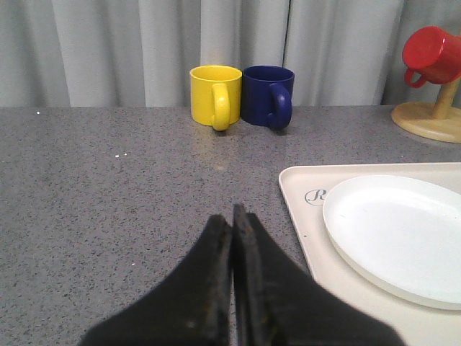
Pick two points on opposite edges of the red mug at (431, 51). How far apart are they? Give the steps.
Physical size ≈ 8.1 cm
Opposite edges: (431, 26), (431, 81)
Size in the image = 81 - 26 = 55 px
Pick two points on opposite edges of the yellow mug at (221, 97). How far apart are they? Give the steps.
Physical size ≈ 8.3 cm
Opposite edges: (191, 97), (240, 97)
Size in the image = 240 - 191 = 49 px
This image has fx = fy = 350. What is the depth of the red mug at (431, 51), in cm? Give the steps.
Depth = focal length * physical size / size in the image = 350 * 8.1 / 55 = 51.5 cm
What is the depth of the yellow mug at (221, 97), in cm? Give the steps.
Depth = focal length * physical size / size in the image = 350 * 8.3 / 49 = 59.3 cm
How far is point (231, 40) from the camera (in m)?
0.622
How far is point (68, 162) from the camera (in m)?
0.490
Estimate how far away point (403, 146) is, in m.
0.553
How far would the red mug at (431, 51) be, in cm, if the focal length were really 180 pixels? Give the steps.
Depth = focal length * physical size / size in the image = 180 * 8.1 / 55 = 26.5 cm
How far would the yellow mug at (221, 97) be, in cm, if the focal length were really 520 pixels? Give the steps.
Depth = focal length * physical size / size in the image = 520 * 8.3 / 49 = 88.1 cm
